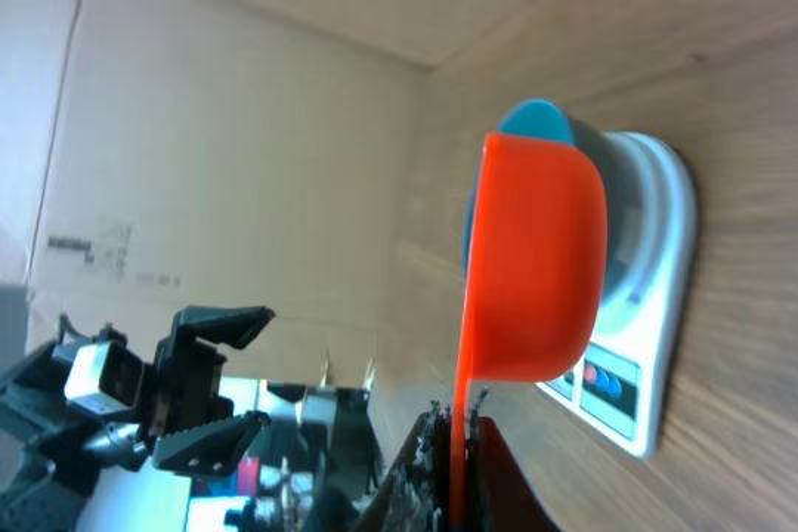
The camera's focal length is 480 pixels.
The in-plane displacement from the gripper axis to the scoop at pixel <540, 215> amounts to 1.5 cm to the right and 3.8 cm up.
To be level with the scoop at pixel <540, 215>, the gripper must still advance 2.5 cm.
